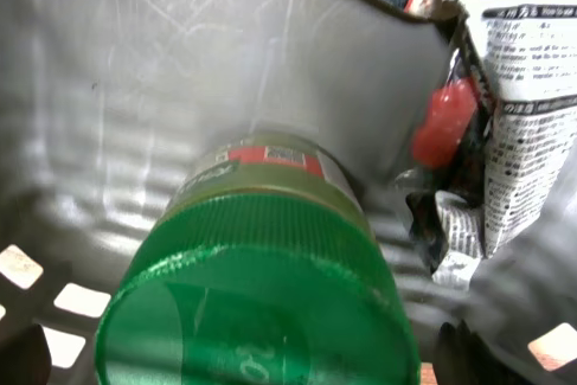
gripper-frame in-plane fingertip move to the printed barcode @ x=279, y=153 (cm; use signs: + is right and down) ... (1.1, -3.8)
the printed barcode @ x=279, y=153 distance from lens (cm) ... 10.8
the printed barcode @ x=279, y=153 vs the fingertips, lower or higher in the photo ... higher
